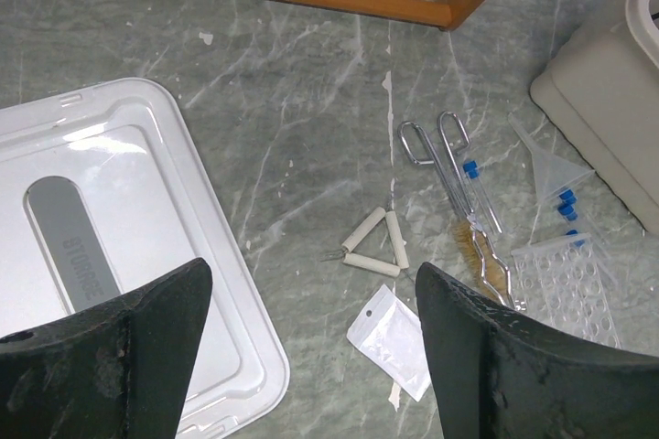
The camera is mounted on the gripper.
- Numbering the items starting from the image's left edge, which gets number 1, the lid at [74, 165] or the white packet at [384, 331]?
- the lid
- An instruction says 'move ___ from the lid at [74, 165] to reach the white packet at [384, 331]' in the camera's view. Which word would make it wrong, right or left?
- left
